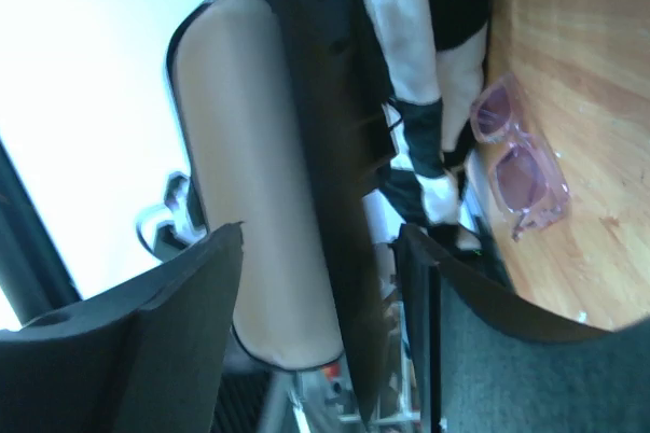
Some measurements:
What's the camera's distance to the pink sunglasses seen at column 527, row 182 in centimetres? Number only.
30.5

